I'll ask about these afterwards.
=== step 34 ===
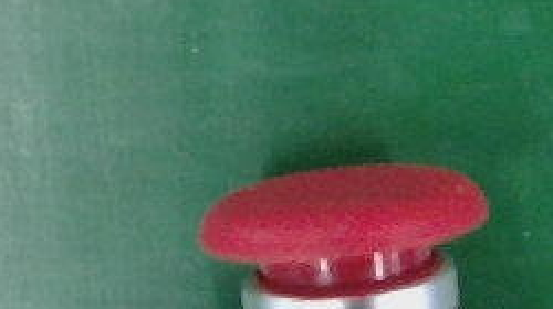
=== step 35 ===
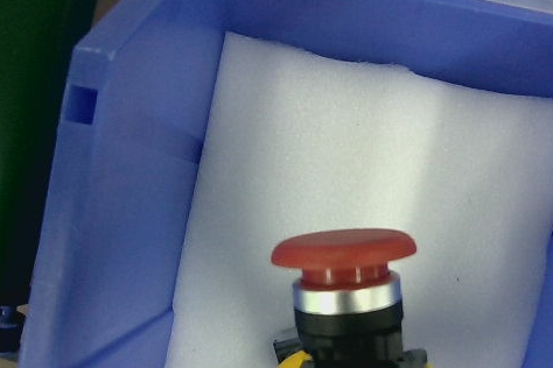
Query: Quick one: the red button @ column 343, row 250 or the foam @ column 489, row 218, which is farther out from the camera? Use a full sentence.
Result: Comparing how far the foam @ column 489, row 218 and the red button @ column 343, row 250 are from the camera, the farther is the foam.
